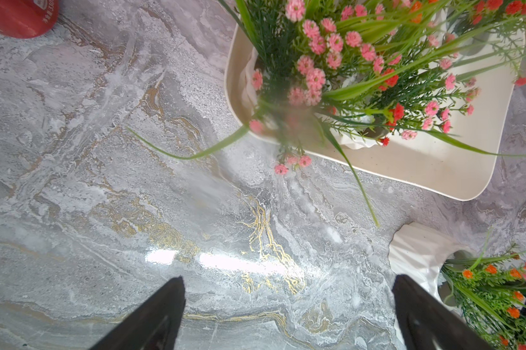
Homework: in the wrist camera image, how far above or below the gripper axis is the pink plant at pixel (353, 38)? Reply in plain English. The pink plant at pixel (353, 38) is 3.6 in up.
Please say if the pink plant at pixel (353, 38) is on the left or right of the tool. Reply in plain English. Right!
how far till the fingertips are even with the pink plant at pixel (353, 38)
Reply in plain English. Estimated 3.2 in.
